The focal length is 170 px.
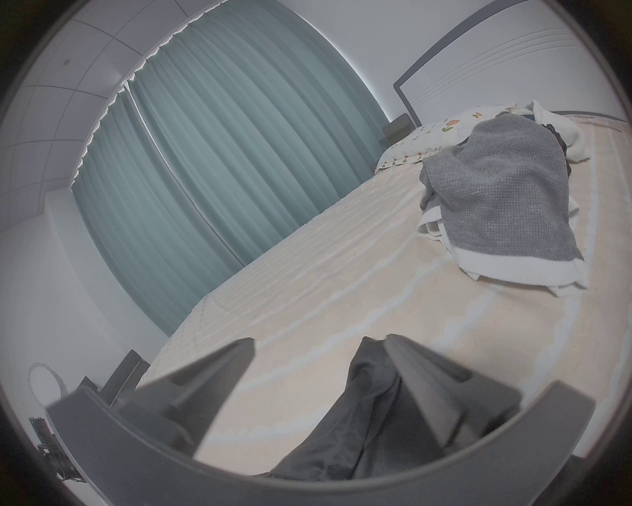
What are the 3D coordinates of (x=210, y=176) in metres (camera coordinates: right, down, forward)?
(-0.840, -0.615, 1.158)

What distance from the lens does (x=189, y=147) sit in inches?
41.14

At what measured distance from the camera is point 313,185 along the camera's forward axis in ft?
4.21

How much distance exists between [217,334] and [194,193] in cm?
128.5

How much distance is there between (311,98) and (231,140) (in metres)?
0.70

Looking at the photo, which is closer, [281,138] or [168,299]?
[281,138]

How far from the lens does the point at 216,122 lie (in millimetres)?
1011

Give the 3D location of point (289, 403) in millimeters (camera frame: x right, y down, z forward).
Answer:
(-29, 163, 147)

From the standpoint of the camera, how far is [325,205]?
1343 mm

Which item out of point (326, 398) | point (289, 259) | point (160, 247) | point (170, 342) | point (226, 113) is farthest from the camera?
point (160, 247)

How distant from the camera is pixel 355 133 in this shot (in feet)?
3.90

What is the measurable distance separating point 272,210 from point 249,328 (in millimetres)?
1110

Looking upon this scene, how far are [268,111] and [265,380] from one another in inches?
60.43

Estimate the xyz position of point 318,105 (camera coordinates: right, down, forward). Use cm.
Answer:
(2.1, -115.1, 107.1)

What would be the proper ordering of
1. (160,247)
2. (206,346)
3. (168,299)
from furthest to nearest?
(168,299), (160,247), (206,346)

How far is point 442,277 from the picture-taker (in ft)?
0.54

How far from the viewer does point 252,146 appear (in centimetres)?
112.4

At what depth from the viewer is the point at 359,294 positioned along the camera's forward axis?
0.769 ft

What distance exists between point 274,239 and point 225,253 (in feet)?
1.53

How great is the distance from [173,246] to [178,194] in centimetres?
49.6

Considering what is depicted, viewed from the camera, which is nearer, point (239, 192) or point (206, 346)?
point (206, 346)

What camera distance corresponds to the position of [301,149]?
1.18 m

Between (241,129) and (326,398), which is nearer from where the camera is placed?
(326,398)
